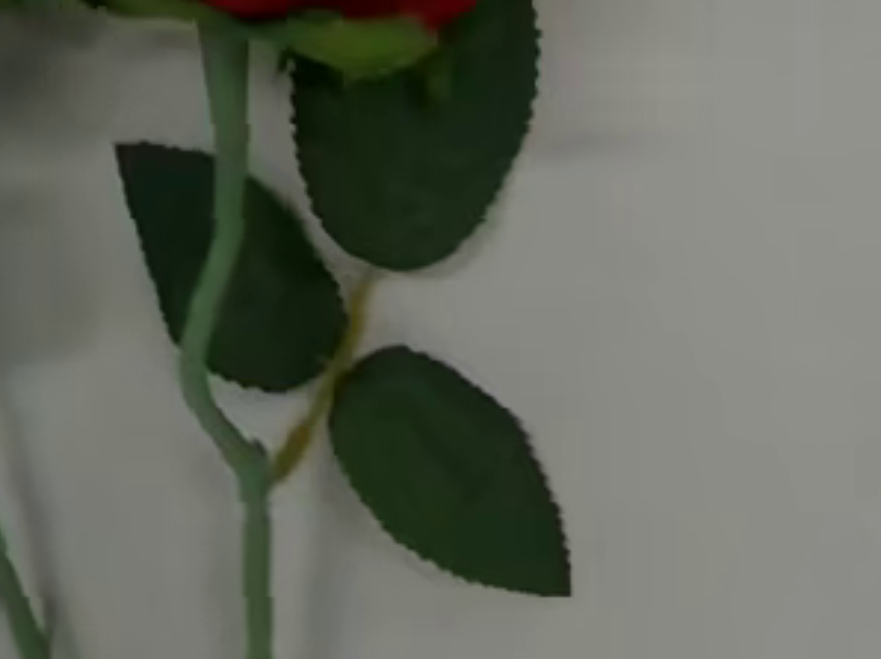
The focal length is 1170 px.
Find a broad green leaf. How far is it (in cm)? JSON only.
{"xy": [441, 468], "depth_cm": 21.8}
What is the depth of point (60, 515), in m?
0.248
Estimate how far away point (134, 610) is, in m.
0.248
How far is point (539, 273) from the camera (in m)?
0.217
